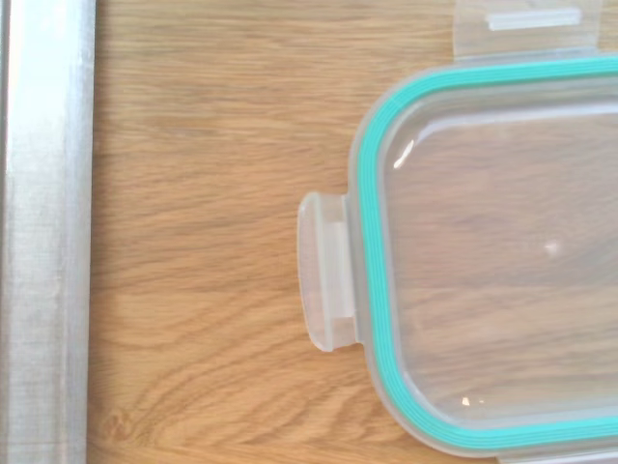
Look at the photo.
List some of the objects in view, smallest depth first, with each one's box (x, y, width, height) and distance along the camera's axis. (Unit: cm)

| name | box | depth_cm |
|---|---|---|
| silver metal bar | [0, 0, 95, 464] | 18.9 |
| clear plastic container lid | [299, 0, 319, 462] | 19.8 |

